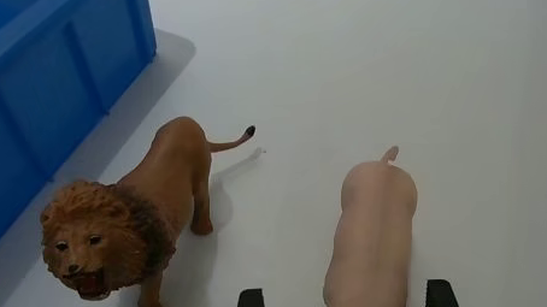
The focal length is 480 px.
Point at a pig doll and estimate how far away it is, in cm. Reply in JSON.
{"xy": [370, 236], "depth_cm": 17.1}
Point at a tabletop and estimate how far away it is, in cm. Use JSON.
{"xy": [527, 110], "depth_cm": 28.6}
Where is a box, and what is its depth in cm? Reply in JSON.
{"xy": [58, 51], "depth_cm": 19.6}
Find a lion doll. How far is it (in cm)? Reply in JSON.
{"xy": [130, 219], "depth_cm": 13.8}
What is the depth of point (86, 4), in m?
0.20
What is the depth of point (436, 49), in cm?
31.7
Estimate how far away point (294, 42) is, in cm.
30.5
